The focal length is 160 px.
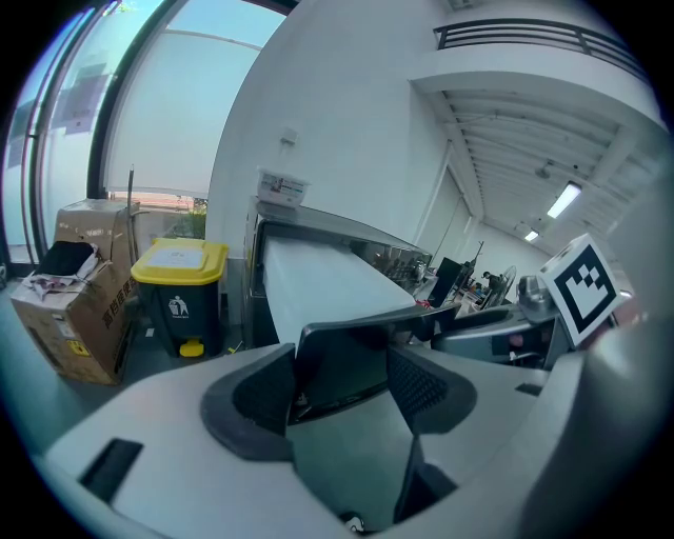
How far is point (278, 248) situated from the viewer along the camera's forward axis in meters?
0.164

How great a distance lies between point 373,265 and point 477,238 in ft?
18.750

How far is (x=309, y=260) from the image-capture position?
0.165 metres

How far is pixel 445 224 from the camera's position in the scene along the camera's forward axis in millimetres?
2911

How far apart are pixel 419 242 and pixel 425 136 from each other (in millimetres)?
1612

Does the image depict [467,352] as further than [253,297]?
No

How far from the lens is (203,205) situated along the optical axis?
0.861m

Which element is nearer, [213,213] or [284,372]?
[284,372]

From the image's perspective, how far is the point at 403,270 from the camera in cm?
43.1

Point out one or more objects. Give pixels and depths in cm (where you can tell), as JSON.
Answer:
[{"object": "panel", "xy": [342, 358], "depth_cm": 9.3}, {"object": "drawer", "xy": [317, 278]}]

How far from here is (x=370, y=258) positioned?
1.092ft

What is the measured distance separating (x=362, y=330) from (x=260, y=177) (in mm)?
458

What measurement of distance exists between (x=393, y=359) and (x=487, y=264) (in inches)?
231.98

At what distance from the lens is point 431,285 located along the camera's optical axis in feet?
5.959

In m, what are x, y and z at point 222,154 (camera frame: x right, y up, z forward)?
(-0.597, 0.583, 0.602)

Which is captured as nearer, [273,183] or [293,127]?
[273,183]

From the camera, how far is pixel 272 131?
2.235 ft

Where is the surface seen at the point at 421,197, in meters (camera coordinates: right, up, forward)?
(1.021, 0.870, 1.741)
